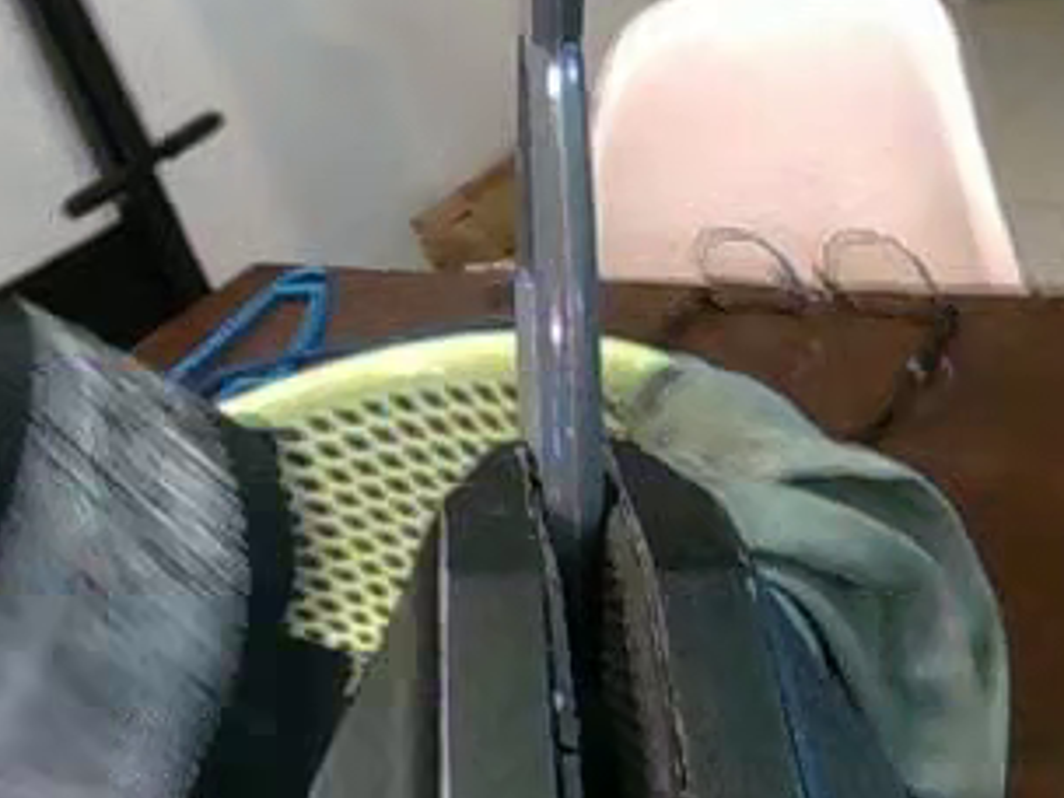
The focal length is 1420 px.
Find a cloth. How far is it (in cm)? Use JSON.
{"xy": [852, 540], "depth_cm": 36.3}
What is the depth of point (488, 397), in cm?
47.4
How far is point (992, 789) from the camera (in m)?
0.368
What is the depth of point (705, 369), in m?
0.453
